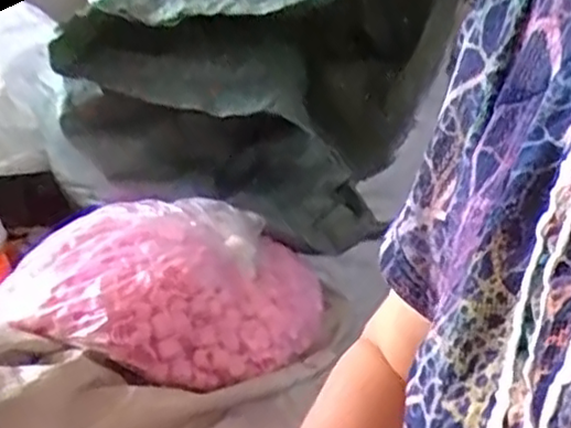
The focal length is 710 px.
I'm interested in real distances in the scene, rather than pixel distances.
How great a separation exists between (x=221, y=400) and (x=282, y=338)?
0.088m

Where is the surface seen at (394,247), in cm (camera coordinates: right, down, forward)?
(5.2, 1.6, 34.2)

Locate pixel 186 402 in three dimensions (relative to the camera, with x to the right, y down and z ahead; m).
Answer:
(-0.077, 0.146, 0.563)

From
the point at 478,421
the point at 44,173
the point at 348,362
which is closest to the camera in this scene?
the point at 478,421

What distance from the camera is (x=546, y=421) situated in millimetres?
154

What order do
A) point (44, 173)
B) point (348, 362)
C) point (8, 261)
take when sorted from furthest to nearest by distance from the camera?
point (44, 173) → point (8, 261) → point (348, 362)

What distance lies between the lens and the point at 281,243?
76.2cm

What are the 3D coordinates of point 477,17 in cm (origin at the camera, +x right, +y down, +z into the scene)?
(7.9, -8.1, 28.7)

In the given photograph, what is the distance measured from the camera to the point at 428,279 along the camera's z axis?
33.1 cm

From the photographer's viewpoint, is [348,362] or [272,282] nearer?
[348,362]

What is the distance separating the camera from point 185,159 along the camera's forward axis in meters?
0.880

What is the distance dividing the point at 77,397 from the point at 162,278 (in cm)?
11.5

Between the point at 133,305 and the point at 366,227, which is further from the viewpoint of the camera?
the point at 366,227

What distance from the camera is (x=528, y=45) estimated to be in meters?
0.257

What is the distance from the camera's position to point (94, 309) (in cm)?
57.0

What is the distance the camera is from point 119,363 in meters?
0.561

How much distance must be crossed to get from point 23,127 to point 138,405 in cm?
78.0

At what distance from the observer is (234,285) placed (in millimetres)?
640

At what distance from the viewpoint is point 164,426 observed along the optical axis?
54.3 centimetres

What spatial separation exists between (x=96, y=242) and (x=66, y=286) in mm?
81

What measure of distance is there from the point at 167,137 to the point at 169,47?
0.229 meters

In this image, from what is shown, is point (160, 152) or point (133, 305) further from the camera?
point (160, 152)

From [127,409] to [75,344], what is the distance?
80 mm
